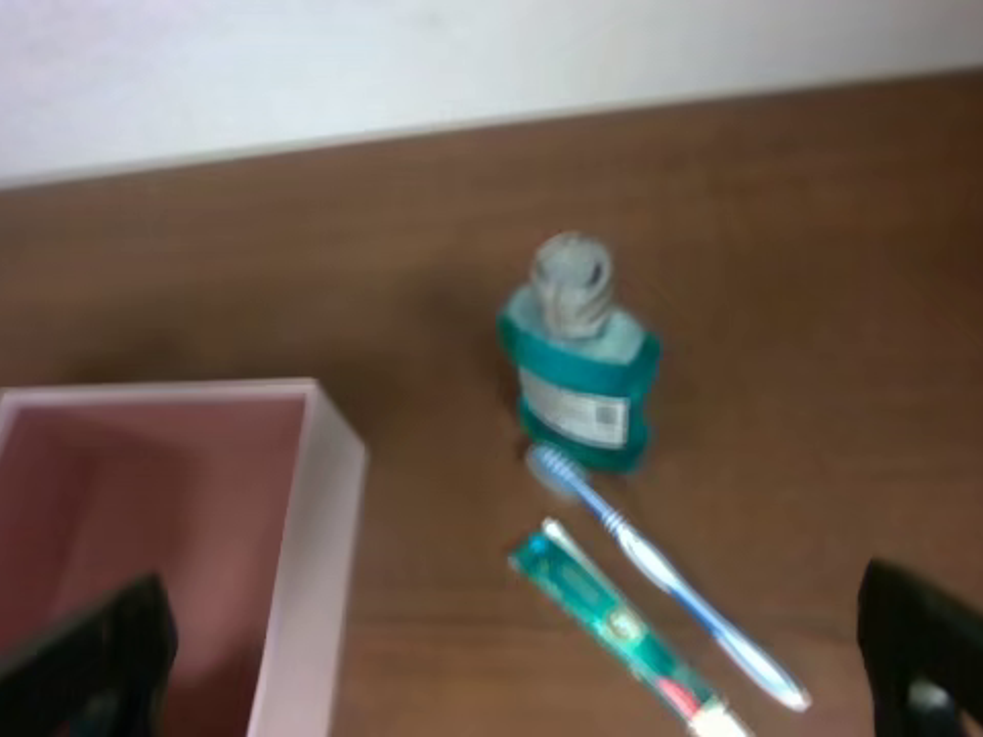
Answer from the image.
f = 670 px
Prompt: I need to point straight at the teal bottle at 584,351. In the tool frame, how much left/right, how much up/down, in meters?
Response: 0.040 meters right, then 0.045 meters down.

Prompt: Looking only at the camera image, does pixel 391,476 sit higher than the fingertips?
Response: Yes.

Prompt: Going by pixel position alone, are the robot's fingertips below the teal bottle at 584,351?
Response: Yes.

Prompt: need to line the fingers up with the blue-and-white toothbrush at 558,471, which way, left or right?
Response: Right.

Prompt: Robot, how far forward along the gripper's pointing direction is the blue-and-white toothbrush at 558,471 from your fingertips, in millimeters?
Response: Approx. 256 millimeters.

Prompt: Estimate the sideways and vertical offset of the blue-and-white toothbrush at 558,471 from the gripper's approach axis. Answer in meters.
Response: 0.038 meters right, then 0.146 meters down.

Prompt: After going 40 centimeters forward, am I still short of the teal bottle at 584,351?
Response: No.

